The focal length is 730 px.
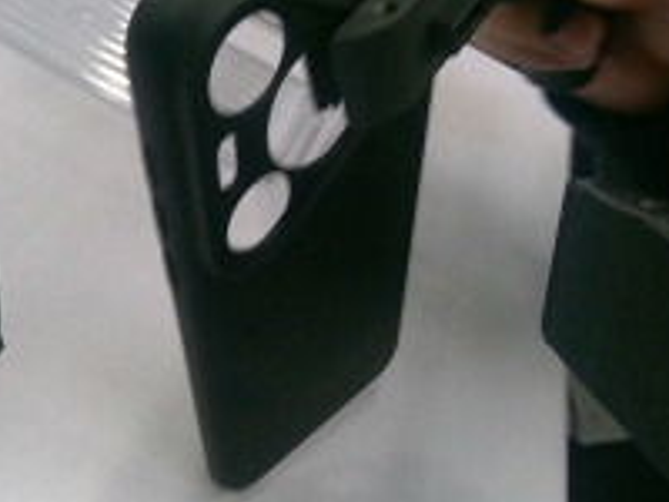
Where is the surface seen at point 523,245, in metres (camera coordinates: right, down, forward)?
(0.092, -0.003, 0.390)

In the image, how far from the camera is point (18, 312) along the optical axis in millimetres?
230

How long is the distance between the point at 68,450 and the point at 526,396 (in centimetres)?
19.1

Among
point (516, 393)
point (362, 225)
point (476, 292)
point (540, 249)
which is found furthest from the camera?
point (540, 249)

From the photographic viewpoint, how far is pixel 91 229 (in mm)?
267

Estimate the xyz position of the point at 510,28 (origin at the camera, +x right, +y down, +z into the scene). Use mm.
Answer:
(45, -59, 202)

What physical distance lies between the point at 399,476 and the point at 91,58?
0.226 metres

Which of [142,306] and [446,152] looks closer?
[142,306]

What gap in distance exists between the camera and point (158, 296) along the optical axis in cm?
26.2

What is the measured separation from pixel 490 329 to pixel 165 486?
0.560ft

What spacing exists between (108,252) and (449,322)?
15.0 cm

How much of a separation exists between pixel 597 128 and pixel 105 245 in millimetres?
178

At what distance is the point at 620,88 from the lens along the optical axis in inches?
9.75

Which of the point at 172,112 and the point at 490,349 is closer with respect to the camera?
the point at 172,112

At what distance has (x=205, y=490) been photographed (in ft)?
0.742

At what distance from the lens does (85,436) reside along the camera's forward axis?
21.6 centimetres

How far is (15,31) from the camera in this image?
0.314m

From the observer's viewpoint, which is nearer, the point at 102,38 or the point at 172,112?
the point at 172,112

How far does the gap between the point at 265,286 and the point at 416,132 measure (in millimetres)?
58

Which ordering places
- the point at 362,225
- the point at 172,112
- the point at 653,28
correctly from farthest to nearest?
the point at 653,28
the point at 362,225
the point at 172,112

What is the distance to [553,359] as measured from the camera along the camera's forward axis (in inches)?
13.58

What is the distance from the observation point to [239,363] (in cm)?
18.2

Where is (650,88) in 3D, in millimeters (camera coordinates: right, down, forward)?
(97, -51, 246)
